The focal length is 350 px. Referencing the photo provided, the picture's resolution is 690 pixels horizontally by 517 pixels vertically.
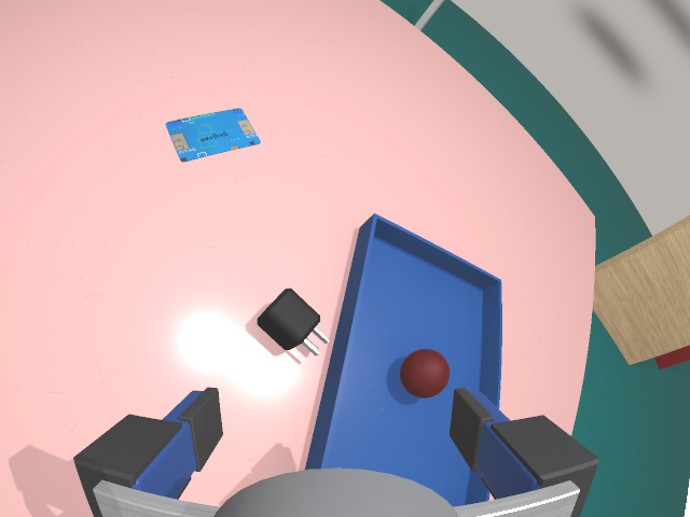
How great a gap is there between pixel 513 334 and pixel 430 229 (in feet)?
0.547

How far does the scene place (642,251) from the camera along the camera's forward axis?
1.346 metres

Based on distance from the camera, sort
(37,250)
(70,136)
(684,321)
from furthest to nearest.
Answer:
(684,321) > (70,136) > (37,250)

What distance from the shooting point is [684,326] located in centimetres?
135.8

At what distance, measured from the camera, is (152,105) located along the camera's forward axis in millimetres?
295

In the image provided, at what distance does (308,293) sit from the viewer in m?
0.293

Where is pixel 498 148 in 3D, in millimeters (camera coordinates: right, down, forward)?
(281, -202, 578)

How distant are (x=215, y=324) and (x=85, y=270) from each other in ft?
0.362

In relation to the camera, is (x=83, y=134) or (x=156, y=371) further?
(x=83, y=134)

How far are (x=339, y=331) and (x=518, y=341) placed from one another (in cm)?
24.6

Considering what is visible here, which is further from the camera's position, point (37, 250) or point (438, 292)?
point (438, 292)

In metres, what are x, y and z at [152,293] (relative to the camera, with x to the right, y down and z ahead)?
(-0.143, 0.026, 0.233)

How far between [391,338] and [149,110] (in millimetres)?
324

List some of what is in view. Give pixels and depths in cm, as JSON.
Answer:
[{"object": "ball", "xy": [425, 373], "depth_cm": 26.2}, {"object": "tray", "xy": [390, 327], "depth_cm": 31.2}, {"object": "card", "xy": [211, 134], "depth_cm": 31.3}, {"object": "plug", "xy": [291, 322], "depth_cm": 23.6}]

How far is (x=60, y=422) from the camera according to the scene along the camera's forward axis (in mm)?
164

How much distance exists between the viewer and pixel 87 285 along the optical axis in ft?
0.690

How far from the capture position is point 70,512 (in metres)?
0.139

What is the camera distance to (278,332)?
0.241 m
